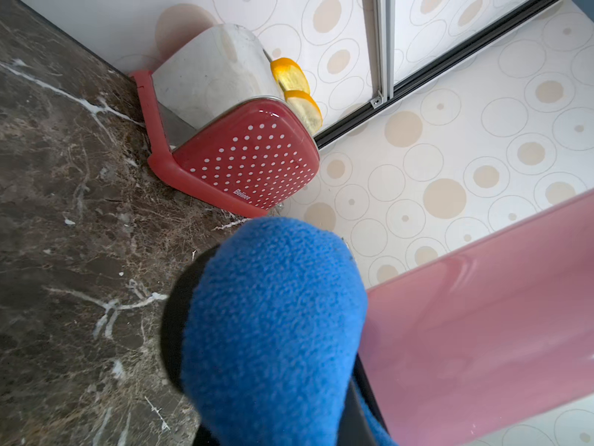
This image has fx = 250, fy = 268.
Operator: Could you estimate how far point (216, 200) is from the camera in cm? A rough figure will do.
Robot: 40 cm
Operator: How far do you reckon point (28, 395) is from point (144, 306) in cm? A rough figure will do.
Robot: 9 cm
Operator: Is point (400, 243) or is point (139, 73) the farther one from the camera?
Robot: Point (400, 243)
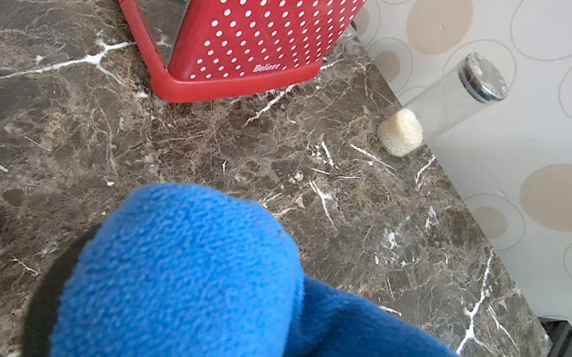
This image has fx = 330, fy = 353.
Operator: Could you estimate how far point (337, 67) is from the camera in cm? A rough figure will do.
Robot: 61 cm
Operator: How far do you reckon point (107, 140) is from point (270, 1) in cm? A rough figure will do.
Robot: 21 cm
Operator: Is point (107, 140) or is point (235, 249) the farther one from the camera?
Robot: Point (107, 140)
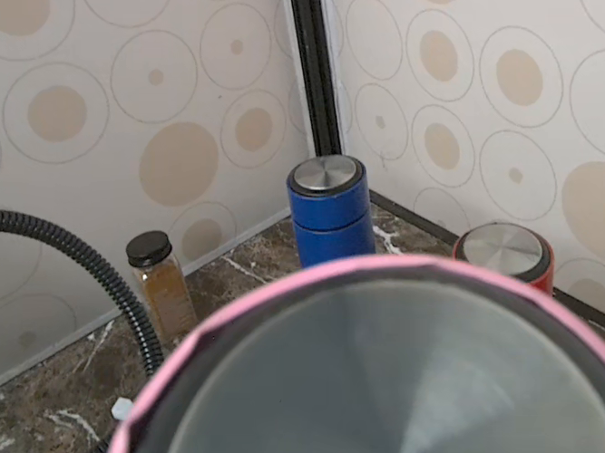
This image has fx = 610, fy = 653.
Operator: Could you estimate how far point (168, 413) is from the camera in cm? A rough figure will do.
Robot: 8 cm
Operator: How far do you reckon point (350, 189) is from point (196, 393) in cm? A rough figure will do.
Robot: 39 cm
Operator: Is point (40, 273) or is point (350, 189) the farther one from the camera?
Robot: Point (40, 273)
